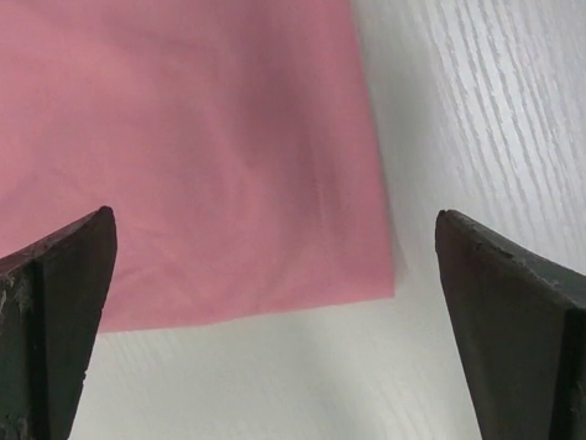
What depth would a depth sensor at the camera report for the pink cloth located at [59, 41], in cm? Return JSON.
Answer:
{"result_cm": 19.2}
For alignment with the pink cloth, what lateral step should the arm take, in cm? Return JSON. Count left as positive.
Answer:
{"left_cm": 7.8}
